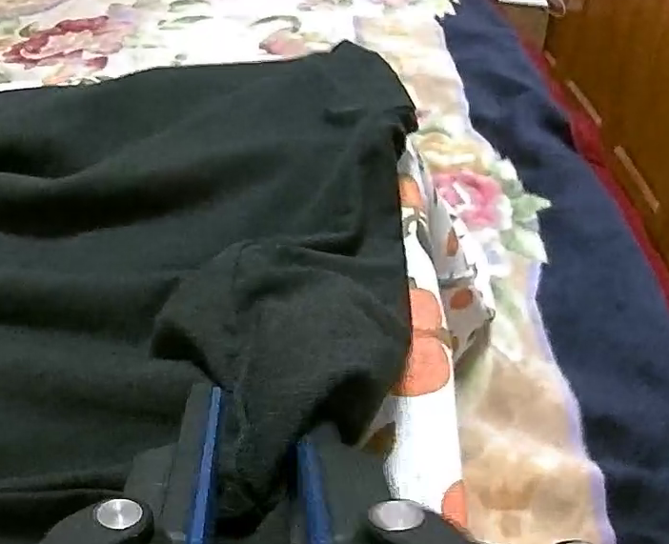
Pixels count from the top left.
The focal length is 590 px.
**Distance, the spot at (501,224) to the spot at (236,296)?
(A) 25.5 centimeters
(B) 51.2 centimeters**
B

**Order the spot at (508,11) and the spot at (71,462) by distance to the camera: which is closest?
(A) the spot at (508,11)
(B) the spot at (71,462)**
B

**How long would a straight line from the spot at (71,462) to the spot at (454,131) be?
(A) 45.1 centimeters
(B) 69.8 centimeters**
B

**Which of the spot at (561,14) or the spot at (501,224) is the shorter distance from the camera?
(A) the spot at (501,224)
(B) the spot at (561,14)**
A

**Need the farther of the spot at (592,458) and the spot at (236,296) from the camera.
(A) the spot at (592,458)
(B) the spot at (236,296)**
A

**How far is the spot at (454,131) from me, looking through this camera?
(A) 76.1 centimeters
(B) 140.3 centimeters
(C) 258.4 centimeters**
A

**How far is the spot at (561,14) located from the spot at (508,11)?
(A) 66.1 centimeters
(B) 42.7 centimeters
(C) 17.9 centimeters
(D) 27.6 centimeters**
C

